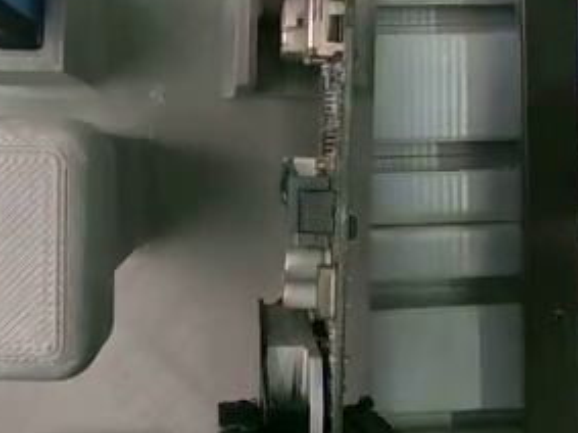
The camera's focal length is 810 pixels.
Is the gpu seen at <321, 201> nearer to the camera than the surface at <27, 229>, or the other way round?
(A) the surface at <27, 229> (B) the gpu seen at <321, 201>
(A) the surface at <27, 229>
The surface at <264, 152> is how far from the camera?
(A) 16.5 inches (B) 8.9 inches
(B) 8.9 inches
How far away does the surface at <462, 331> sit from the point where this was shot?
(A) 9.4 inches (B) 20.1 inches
(A) 9.4 inches
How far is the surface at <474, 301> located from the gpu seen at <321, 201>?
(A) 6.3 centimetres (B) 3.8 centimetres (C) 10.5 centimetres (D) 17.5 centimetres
(C) 10.5 centimetres
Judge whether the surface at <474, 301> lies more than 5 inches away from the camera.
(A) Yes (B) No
(A) Yes
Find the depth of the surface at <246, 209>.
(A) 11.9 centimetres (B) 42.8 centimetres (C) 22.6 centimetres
(C) 22.6 centimetres
